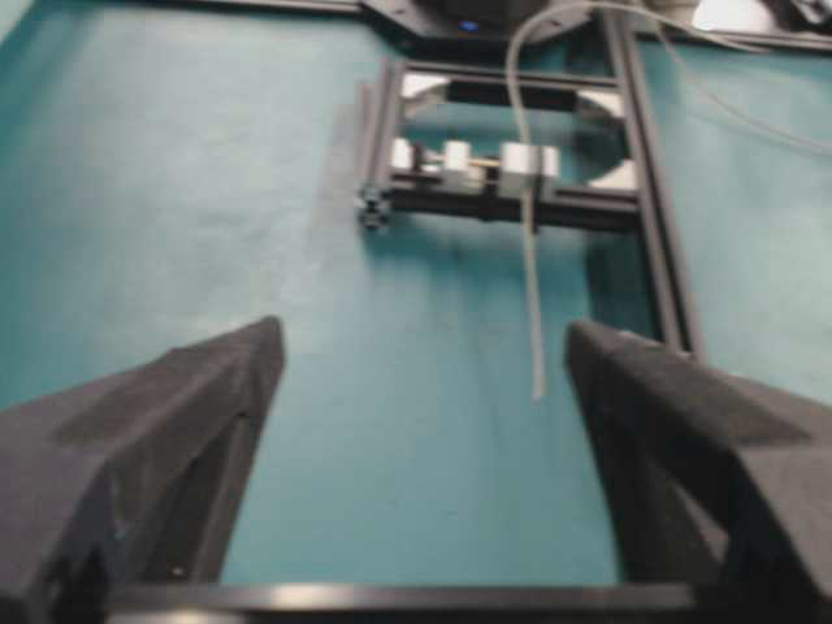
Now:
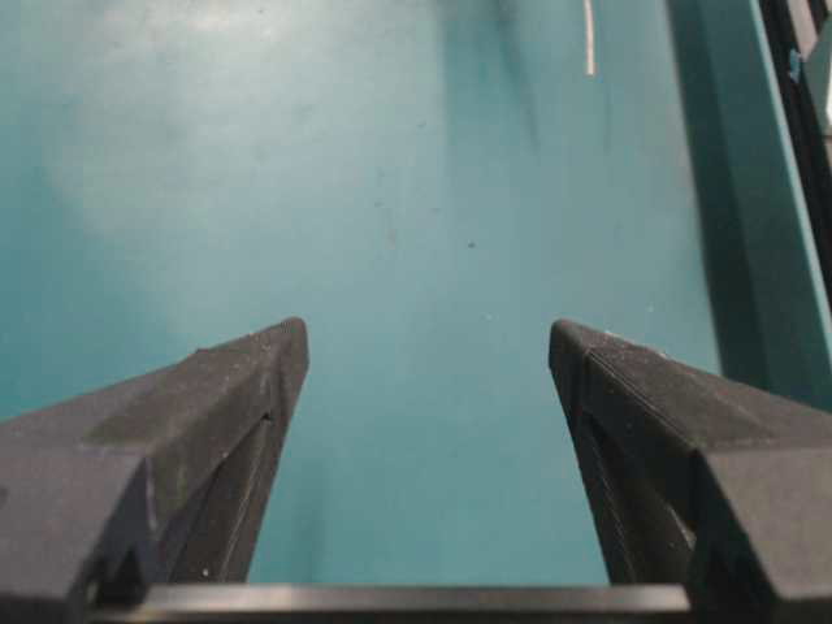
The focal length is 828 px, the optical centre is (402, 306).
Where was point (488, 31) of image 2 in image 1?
[467, 358]
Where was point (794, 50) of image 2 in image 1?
hidden
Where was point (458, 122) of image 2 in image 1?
[443, 422]
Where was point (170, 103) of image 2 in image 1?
hidden
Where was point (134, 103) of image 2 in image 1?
hidden
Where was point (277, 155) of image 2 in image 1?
[313, 435]
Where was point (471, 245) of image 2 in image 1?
[447, 512]
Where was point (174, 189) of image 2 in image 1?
hidden
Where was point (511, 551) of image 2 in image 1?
out of view
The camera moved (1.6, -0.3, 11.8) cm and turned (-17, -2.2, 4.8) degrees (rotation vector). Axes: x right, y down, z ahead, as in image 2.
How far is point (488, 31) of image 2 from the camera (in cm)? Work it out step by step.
In image 1: (467, 358)
Lens distortion: small
Without the rotation = (467, 358) rotated by (17, 2.2, -4.8) degrees = (495, 101)
Shift in y = 101 − 31 = 70 px
Pixels from centre = 101 − 306 = -205 px
Depth = (focal length × move down − pixels from centre × move ahead) / shift = (828 × (-0.3) − (-205) × 11.8) / 70 = (-248.4 − (-2419)) / 70 = 2170.6 / 70 = 31.0 cm
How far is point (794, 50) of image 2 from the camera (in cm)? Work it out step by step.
In image 1: hidden, so can't triangulate
Depth ≈ 26.0 cm
